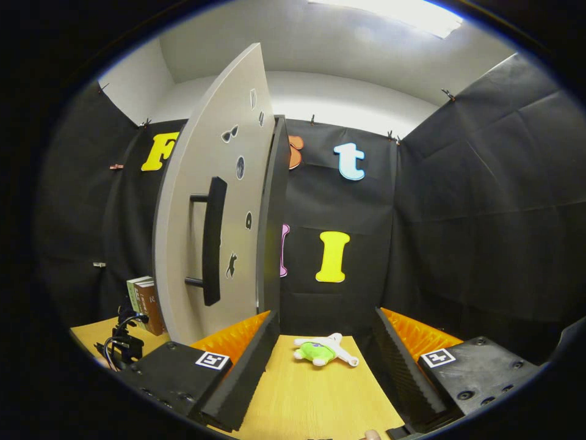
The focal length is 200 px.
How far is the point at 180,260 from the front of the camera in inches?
6.29

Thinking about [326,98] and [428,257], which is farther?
[326,98]

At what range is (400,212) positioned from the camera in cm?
86.7

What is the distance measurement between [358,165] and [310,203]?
358 mm

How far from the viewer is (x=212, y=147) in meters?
0.204

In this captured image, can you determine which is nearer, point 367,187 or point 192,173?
point 192,173

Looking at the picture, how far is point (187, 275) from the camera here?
16.9 cm

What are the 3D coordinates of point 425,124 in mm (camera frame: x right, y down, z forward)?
(635, -544, 703)

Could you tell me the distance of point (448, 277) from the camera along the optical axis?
0.501 metres

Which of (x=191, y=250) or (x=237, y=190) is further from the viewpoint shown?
(x=237, y=190)

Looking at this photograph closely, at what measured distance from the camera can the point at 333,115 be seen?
1.373 m

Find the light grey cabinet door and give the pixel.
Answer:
(201, 201)

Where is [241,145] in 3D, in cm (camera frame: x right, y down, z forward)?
(-8.9, -13.6, 29.4)

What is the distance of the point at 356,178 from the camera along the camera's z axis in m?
0.937

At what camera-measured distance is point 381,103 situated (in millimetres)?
1451

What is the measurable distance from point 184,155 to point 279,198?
459mm

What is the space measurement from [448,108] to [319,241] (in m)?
0.952

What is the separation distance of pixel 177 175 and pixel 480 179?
762 mm
